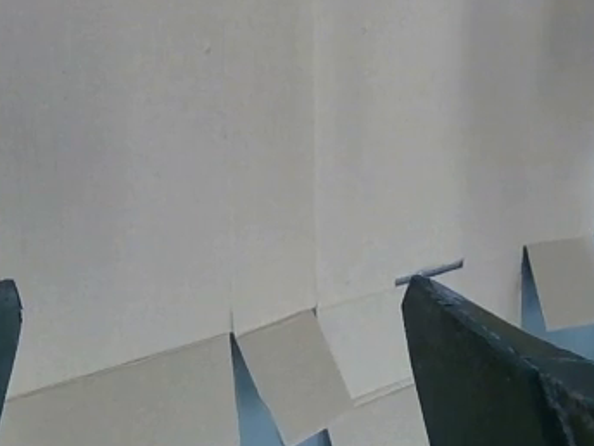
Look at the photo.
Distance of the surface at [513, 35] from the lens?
The depth is 44.4 cm.
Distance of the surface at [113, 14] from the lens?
The depth is 27.5 cm.
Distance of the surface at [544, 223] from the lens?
The depth is 49.4 cm.
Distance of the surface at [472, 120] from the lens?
The depth is 42.9 cm.
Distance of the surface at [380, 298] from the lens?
The depth is 40.0 cm.
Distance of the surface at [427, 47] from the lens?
The depth is 39.6 cm.
